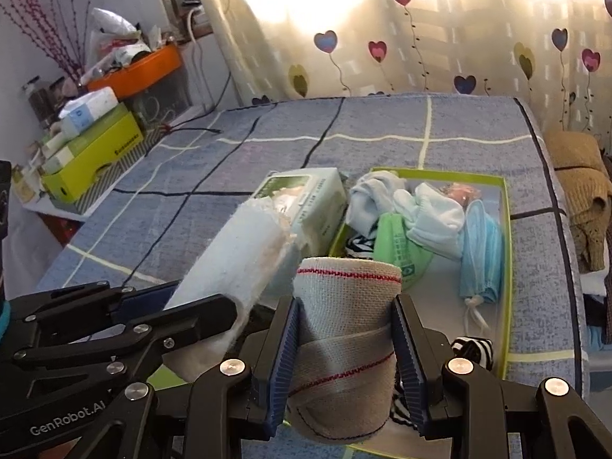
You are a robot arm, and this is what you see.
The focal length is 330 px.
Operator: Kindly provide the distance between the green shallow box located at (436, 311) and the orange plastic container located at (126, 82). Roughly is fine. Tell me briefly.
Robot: Straight line: 84 centimetres.
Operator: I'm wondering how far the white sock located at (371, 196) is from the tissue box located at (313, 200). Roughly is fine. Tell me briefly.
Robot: ~5 centimetres
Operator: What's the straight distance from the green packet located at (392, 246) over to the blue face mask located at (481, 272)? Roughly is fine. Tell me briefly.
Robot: I get 8 centimetres.
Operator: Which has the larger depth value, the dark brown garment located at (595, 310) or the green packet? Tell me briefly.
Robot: It's the dark brown garment.
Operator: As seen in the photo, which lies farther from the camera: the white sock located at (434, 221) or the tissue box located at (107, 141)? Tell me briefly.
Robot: That's the tissue box.
